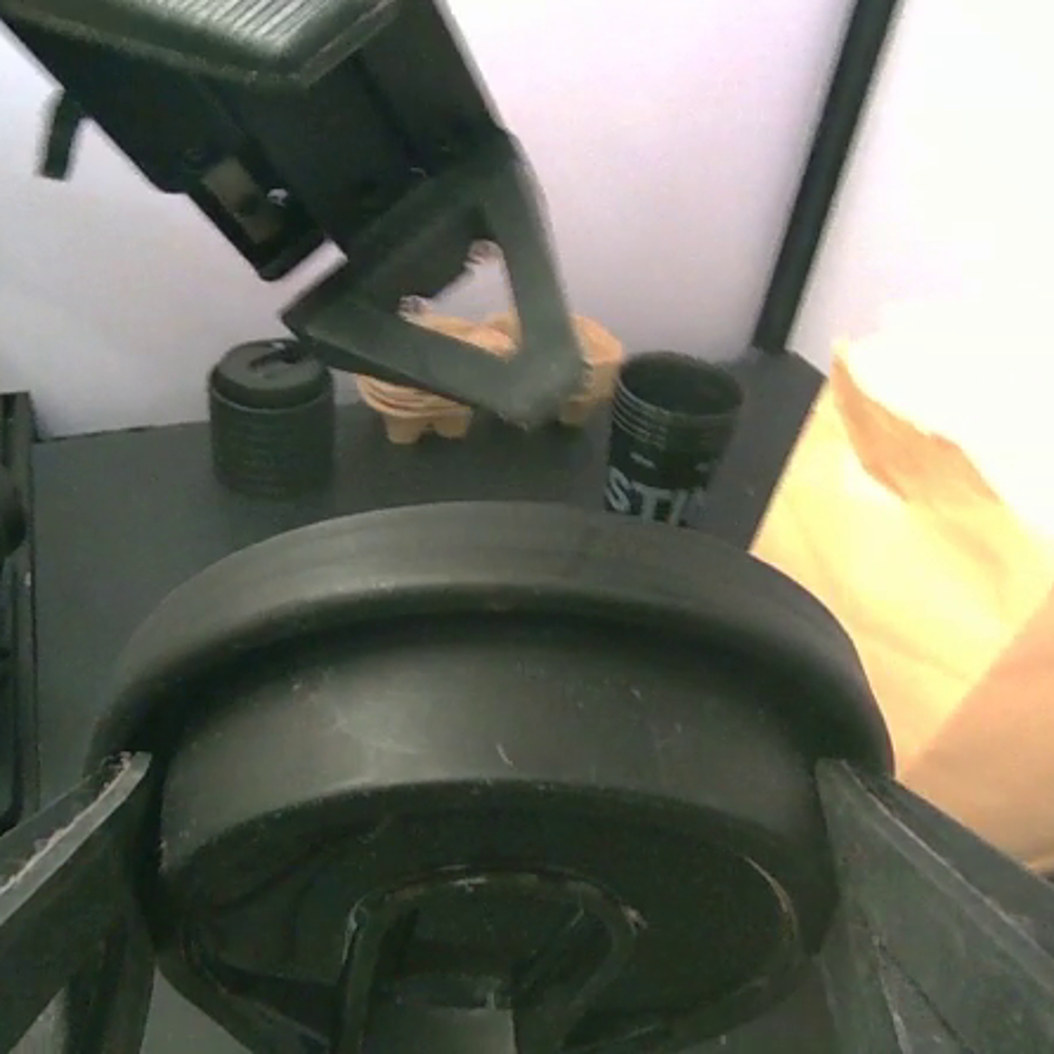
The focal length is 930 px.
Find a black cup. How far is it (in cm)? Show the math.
Location: (667, 457)
Endpoints: (612, 424), (722, 451)
Size in the image = sqrt((722 - 612)^2 + (451 - 424)^2) = 113 px
Physical size: about 7.3 cm
Depth = focal length * physical size / size in the image = 930 * 7.3 / 113 = 60.1 cm
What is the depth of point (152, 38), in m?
0.115
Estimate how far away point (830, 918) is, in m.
0.087
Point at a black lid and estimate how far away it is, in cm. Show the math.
Location: (263, 374)
Endpoints: (211, 373), (327, 373)
Size in the image = 327 - 211 = 116 px
Physical size: about 7.9 cm
Depth = focal length * physical size / size in the image = 930 * 7.9 / 116 = 63.3 cm
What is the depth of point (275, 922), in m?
0.088
